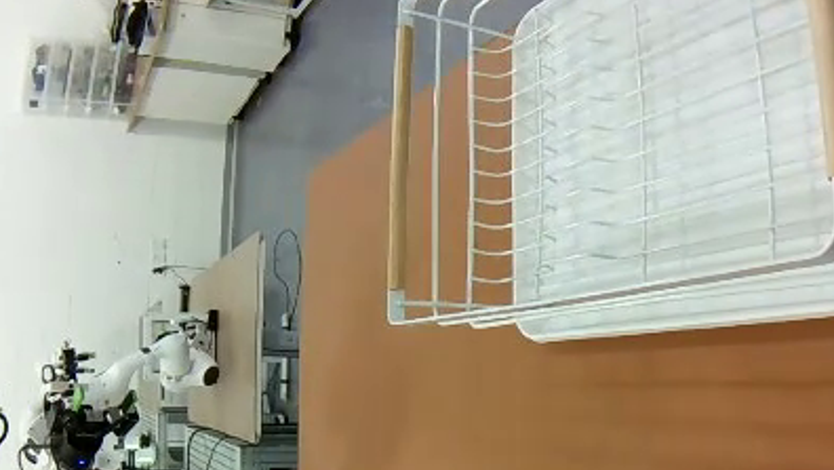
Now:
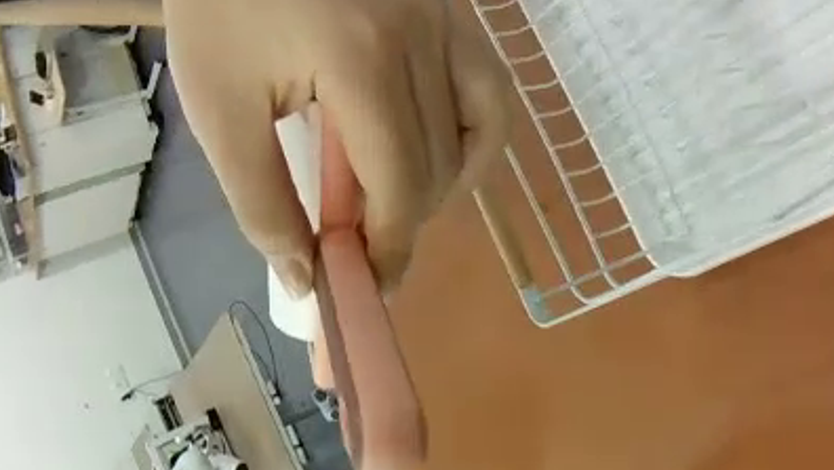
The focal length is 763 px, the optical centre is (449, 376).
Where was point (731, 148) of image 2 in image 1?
[598, 253]
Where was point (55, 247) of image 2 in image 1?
[155, 110]
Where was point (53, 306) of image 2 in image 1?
[129, 161]
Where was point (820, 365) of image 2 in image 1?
[594, 450]
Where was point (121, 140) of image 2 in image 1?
[253, 43]
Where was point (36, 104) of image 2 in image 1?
out of view
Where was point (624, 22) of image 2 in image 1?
[572, 123]
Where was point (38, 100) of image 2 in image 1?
out of view
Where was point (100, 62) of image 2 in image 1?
out of view
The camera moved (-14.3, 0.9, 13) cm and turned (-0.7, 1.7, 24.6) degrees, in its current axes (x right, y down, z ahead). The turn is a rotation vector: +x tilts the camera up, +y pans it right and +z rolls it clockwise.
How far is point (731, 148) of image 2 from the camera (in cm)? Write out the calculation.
Same point in image 1: (598, 253)
Lens distortion: too large to triangulate
Depth by eye ≈ 48.2 cm
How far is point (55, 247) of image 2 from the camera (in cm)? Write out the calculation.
Same point in image 1: (155, 110)
Lens distortion: too large to triangulate
Depth by eye ≈ 487.0 cm
